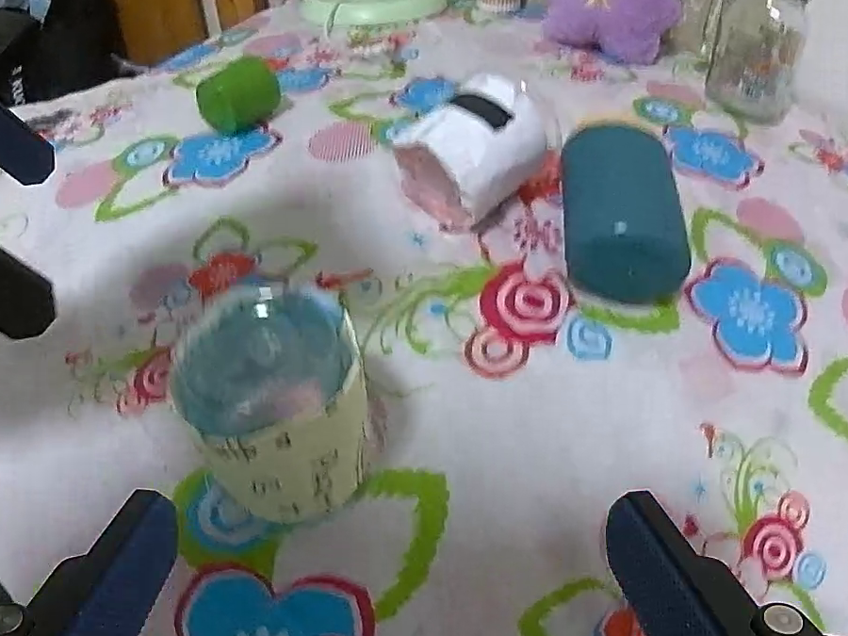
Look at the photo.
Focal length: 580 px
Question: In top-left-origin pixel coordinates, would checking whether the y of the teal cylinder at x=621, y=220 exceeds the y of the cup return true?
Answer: no

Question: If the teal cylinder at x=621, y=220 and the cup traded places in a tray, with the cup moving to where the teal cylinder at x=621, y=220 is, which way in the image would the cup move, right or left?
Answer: right

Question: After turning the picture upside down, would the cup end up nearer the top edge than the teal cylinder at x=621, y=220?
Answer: yes

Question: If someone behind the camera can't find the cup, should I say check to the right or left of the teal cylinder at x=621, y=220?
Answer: left

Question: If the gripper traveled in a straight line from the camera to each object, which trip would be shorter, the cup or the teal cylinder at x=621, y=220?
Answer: the cup

